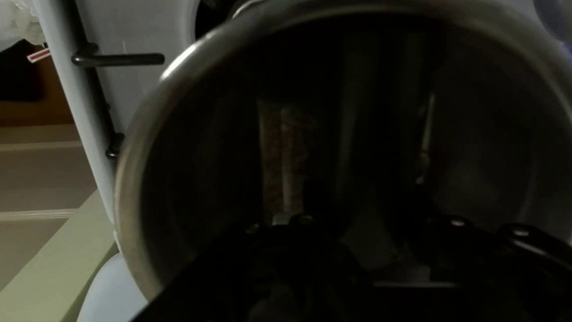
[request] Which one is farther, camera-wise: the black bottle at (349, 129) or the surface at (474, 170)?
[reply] The surface at (474, 170).
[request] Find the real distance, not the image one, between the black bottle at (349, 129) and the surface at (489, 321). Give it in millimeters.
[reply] ~70mm.
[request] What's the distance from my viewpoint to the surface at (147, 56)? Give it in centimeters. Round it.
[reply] ~20cm.
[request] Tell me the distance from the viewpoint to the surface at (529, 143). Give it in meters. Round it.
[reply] ~0.13m.
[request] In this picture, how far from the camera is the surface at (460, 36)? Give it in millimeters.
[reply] ~103mm.
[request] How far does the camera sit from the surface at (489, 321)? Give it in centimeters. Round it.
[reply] ~7cm.
